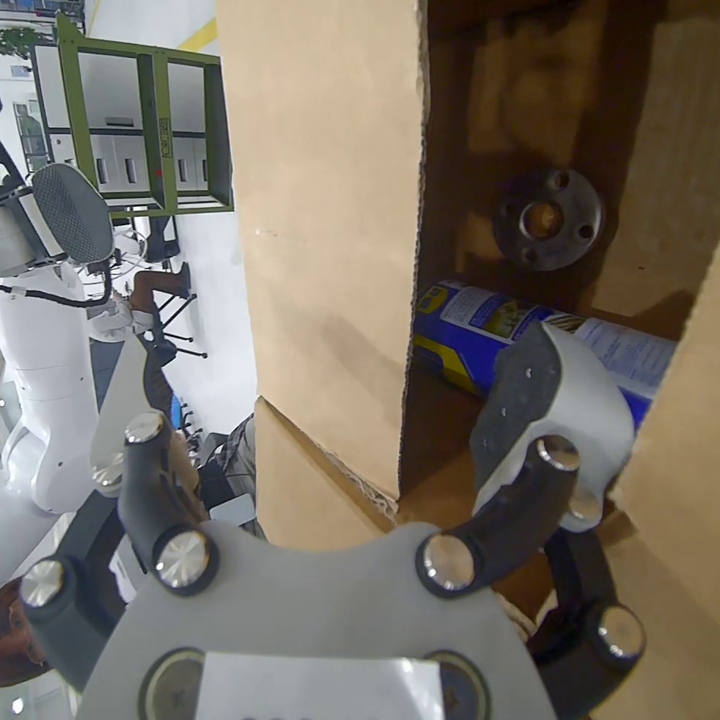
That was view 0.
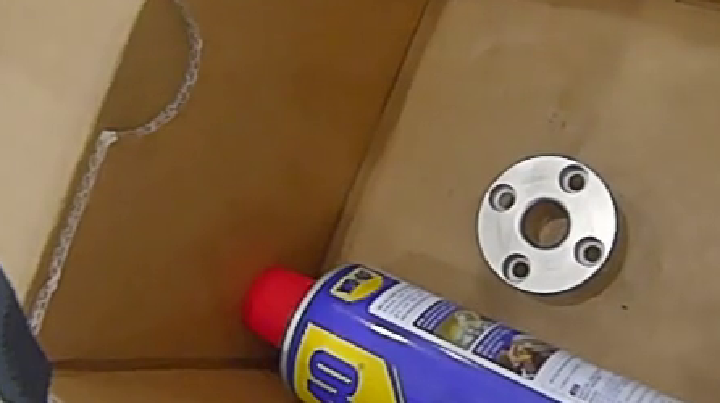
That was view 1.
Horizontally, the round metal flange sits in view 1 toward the right.
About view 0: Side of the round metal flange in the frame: right.
